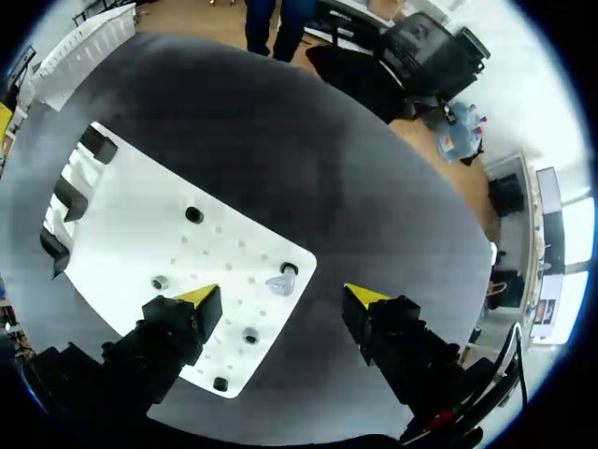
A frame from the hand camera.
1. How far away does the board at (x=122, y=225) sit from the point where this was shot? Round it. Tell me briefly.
The board at (x=122, y=225) sits about 12 cm away.
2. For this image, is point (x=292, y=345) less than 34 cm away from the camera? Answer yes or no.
Yes.
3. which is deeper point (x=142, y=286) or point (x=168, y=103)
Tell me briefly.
Point (x=168, y=103), it's more distant.
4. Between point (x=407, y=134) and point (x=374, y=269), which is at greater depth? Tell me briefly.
The farther one is point (x=407, y=134).
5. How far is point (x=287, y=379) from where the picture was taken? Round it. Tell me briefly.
It's about 14 cm away.
